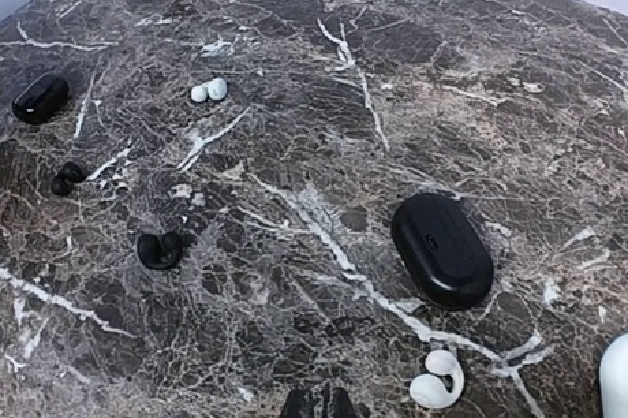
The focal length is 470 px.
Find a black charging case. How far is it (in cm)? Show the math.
Location: (444, 254)
Opposite edges: (409, 271), (474, 232)
Size in pixels = sqrt((474 - 409)**2 + (271 - 232)**2) = 76 px
Real size ~ 3.7 cm
Depth = focal length * real size / size in pixels = 470 * 3.7 / 76 = 22.9 cm
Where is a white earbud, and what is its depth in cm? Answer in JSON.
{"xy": [429, 394], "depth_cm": 18.1}
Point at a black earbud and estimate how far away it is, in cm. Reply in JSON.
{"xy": [159, 254], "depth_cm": 24.9}
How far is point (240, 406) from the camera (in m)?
0.197
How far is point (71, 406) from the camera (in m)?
0.200
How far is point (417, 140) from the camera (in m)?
0.294
